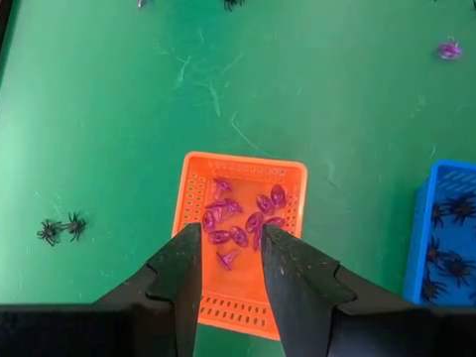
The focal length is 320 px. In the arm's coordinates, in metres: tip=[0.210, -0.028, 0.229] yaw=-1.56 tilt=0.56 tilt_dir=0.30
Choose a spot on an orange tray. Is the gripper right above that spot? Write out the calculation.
Orange tray: at (234, 300)
Where the gripper would land: (254, 240)
Error right in the image ≈ -0.022 m
Error up in the image ≈ -0.060 m
Image right, in the arm's axes = (cos(yaw), sin(yaw)) = (cos(-1.56), sin(-1.56)) = (0.011, -1.000)
Image up, in the arm's axes = (-sin(yaw), cos(yaw)) = (1.000, 0.011)
Move = error right · image right + error up · image up = -0.022 · (0.011, -1.000) + (-0.060) · (1.000, 0.011) = (-0.060, 0.021) m
New position = tip + move = (0.210, -0.028) + (-0.060, 0.021) = (0.150, -0.007) m
Length of the move = √((-0.060)² + 0.021²) = 0.064 m
Lined up (within 0.02 m)? 0.064 ≥ 0.02, so no
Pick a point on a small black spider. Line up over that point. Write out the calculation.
Small black spider: at (463, 208)
Where the gripper would land: (254, 240)
Error right in the image ≈ 0.194 m
Error up in the image ≈ 0.028 m
Image right, in the arm's axes = (cos(yaw), sin(yaw)) = (cos(-1.56), sin(-1.56)) = (0.011, -1.000)
Image up, in the arm's axes = (-sin(yaw), cos(yaw)) = (1.000, 0.011)
Move = error right · image right + error up · image up = 0.194 · (0.011, -1.000) + 0.028 · (1.000, 0.011) = (0.030, -0.194) m
New position = tip + move = (0.210, -0.028) + (0.030, -0.194) = (0.240, -0.222) m
Length of the move = √(0.030² + (-0.194)²) = 0.196 m
Lined up before moving (within 0.02 m)? 0.196 ≥ 0.02, so no
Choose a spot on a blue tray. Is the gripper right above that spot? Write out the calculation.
Blue tray: at (468, 188)
Where the gripper would land: (254, 240)
Error right in the image ≈ 0.194 m
Error up in the image ≈ 0.044 m
Image right, in the arm's axes = (cos(yaw), sin(yaw)) = (cos(-1.56), sin(-1.56)) = (0.011, -1.000)
Image up, in the arm's axes = (-sin(yaw), cos(yaw)) = (1.000, 0.011)
Move = error right · image right + error up · image up = 0.194 · (0.011, -1.000) + 0.044 · (1.000, 0.011) = (0.046, -0.194) m
New position = tip + move = (0.210, -0.028) + (0.046, -0.194) = (0.256, -0.222) m
Length of the move = √(0.046² + (-0.194)²) = 0.199 m
Lined up (within 0.02 m)? 0.199 ≥ 0.02, so no
